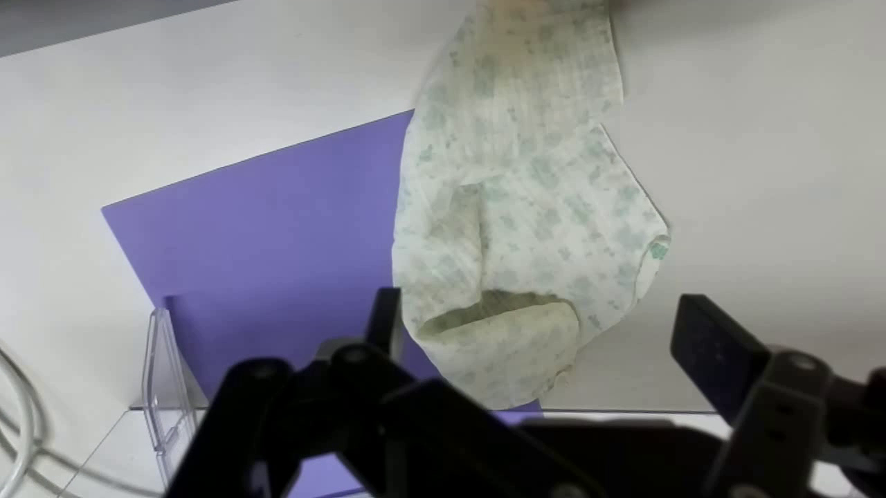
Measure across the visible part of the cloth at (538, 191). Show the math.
Actual span: about 17.4 cm
Edges: (395, 232), (627, 167)
Span in the image = sqrt((627 - 395)^2 + (232 - 167)^2) = 241 px
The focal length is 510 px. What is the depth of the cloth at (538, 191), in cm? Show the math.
Distance from the camera = focal length * actual span / span in the image = 510 * 17.4 / 241 = 36.8 cm
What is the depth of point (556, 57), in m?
0.320
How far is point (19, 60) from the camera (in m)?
0.324
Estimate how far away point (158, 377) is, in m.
0.394
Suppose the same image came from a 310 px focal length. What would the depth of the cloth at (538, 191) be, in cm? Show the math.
Distance from the camera = focal length * actual span / span in the image = 310 * 17.4 / 241 = 22.4 cm
